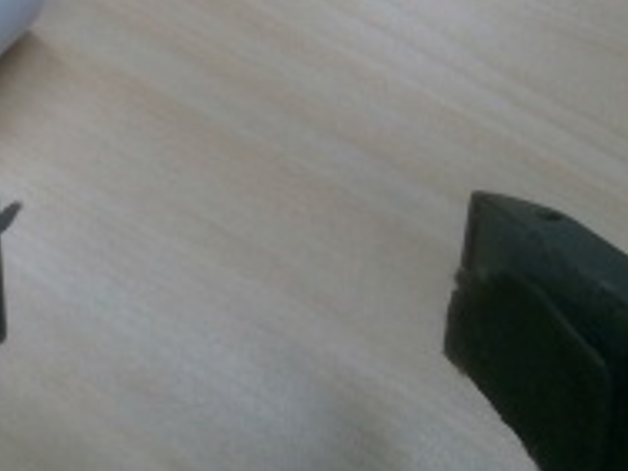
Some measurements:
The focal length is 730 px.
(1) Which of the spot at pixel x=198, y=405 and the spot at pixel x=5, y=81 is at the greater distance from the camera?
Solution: The spot at pixel x=5, y=81
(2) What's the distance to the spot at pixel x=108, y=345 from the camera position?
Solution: 13.3cm
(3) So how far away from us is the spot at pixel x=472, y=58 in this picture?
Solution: 18.3cm
